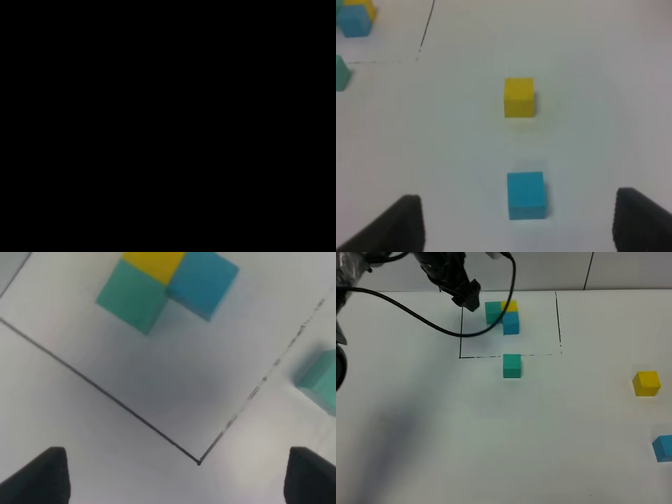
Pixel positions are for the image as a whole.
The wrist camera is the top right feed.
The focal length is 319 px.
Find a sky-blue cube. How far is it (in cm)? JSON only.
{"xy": [525, 194], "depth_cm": 34.1}
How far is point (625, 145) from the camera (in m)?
0.420
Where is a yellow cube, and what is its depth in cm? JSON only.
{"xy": [518, 97], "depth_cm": 42.6}
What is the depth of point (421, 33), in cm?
58.5
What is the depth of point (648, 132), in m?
0.431
